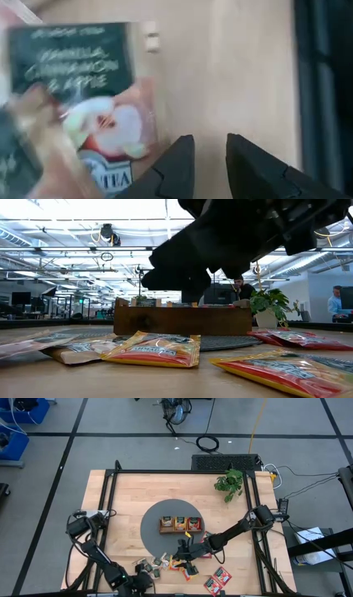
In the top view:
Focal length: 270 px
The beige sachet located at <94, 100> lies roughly 4.8 cm from the fingertips.
